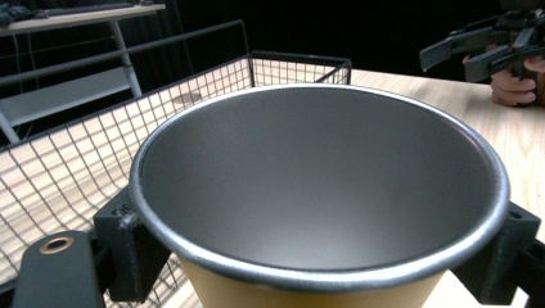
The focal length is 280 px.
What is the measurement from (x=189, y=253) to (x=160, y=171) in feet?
0.118

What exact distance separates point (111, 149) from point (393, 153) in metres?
0.352

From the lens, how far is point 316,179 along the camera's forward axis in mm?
113

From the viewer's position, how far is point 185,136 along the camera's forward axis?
0.090 m

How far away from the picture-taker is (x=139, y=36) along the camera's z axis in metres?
2.263

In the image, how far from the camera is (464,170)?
0.073 metres

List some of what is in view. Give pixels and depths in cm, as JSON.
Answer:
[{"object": "yellow cup", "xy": [319, 193], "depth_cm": 11.2}]

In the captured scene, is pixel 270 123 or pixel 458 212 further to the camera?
pixel 270 123

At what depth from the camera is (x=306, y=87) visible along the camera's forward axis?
115 millimetres

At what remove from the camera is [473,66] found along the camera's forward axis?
27.7cm

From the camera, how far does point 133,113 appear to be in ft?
1.450

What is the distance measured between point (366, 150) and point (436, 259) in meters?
0.062

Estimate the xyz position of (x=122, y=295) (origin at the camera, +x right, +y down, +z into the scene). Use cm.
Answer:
(-4.0, 3.7, 7.3)

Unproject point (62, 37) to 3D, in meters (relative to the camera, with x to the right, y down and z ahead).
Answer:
(-1.367, -0.758, 1.799)

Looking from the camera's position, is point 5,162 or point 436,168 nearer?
point 436,168

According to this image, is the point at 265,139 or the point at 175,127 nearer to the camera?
the point at 175,127

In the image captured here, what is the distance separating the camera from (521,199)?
0.221m

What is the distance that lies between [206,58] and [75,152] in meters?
1.287
